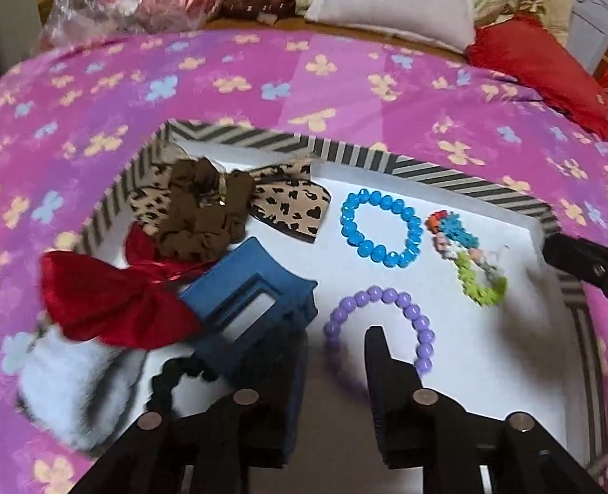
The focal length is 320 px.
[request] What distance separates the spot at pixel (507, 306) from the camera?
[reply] ~193 mm.
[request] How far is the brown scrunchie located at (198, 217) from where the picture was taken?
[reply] ~176 mm.
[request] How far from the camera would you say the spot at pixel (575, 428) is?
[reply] ~127 mm.
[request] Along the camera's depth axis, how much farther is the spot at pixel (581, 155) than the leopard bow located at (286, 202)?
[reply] ~138 mm.
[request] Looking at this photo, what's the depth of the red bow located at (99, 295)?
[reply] ~114 mm.
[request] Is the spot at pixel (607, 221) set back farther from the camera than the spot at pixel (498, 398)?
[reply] Yes.
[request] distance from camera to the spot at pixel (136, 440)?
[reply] ~59 mm.
